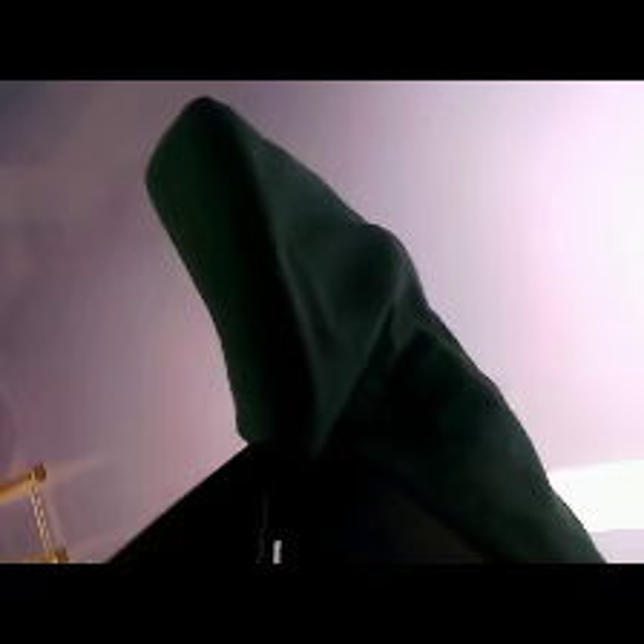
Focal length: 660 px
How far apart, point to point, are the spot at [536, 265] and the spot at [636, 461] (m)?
Roughly 0.102 meters.
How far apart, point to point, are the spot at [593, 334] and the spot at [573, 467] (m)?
Roughly 0.067 meters.
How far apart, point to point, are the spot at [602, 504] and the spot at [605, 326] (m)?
Roughly 0.087 meters.
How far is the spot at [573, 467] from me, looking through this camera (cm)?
Roughly 32.5 centimeters.
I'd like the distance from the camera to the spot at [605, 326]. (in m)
Roughly 0.303 meters.
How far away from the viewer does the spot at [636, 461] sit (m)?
Roughly 0.305 meters.
